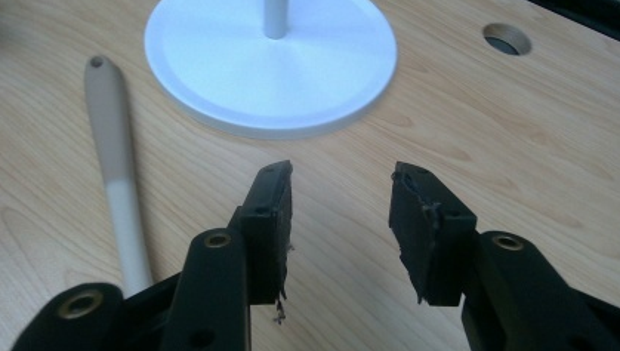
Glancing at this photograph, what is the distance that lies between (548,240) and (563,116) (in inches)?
4.99

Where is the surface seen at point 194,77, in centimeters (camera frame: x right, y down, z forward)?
(-8.7, -7.4, 24.2)

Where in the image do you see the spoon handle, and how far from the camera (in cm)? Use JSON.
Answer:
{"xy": [116, 159], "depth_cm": 19.6}

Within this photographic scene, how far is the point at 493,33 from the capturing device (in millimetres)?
340

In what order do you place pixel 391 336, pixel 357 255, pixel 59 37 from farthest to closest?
pixel 59 37, pixel 357 255, pixel 391 336

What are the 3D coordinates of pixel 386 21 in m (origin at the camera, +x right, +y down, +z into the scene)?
(0.072, -0.144, 0.298)

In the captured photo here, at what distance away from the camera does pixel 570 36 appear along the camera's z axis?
33.5 cm

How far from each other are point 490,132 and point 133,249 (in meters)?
0.27

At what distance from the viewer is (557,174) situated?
0.24m

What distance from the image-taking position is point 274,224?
0.245 ft

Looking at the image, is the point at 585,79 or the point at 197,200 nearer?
the point at 197,200

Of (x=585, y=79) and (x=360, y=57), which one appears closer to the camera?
(x=360, y=57)

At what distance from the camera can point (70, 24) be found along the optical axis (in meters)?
0.27

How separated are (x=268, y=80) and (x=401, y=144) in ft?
0.37

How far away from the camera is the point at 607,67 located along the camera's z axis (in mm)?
314

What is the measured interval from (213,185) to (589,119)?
0.32m

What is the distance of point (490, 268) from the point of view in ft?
0.21

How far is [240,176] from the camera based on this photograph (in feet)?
0.70
